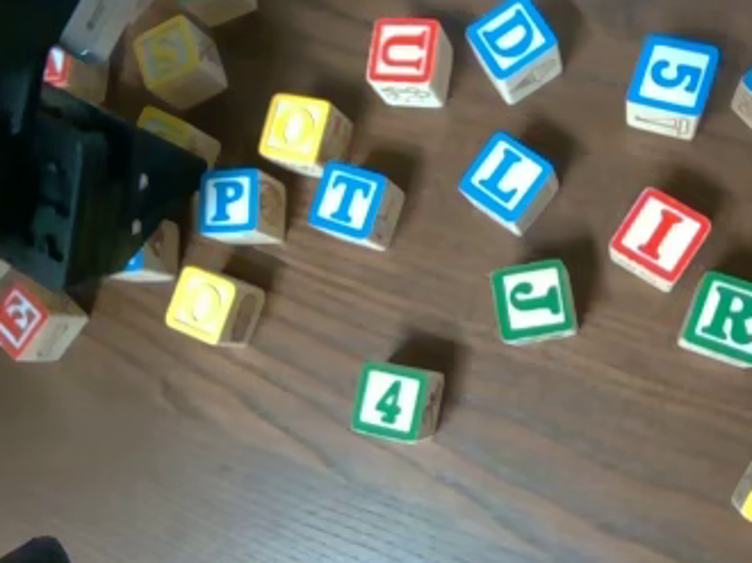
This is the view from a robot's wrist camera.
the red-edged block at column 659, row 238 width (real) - 1.1 in
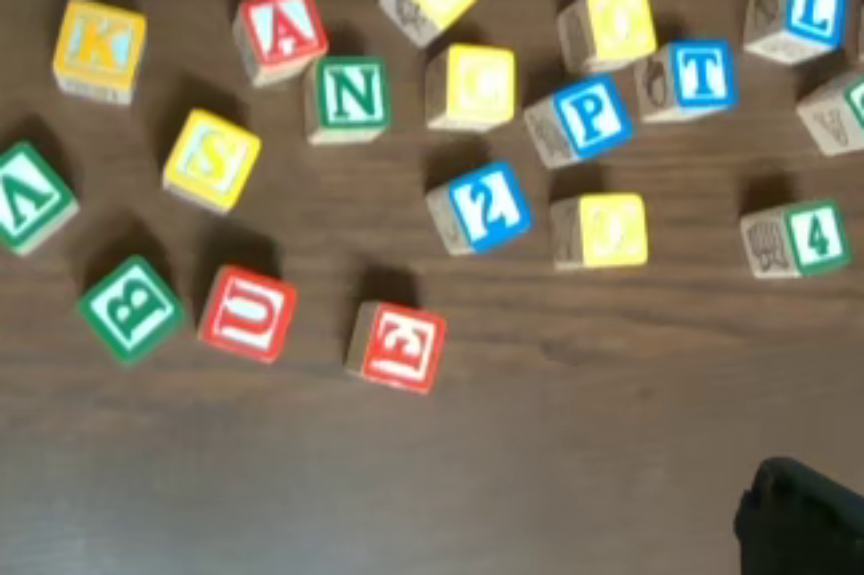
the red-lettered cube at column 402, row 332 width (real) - 1.4 in
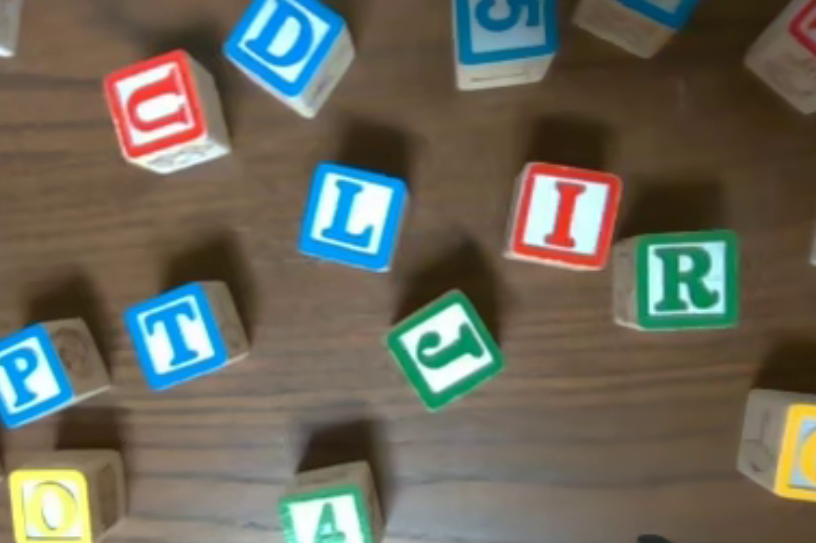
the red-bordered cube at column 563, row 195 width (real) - 1.2 in
